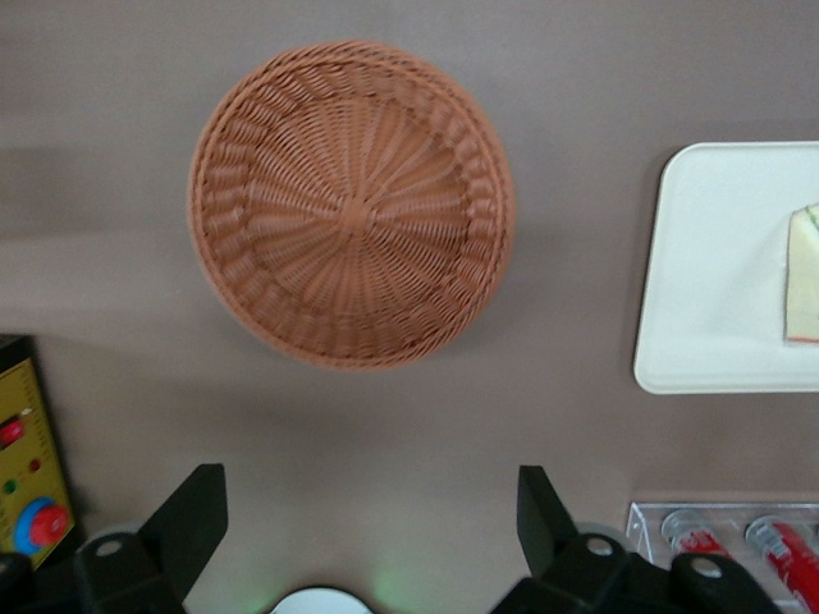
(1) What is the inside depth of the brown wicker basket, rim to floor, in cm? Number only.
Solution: 4.7
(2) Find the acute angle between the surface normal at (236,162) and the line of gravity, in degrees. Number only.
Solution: 58
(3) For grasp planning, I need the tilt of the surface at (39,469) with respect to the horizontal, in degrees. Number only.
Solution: 88
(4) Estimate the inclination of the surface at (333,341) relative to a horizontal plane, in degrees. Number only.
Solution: 57
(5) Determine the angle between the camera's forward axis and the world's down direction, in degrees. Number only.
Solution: 19
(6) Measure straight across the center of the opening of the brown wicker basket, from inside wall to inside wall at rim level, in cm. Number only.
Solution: 27.2
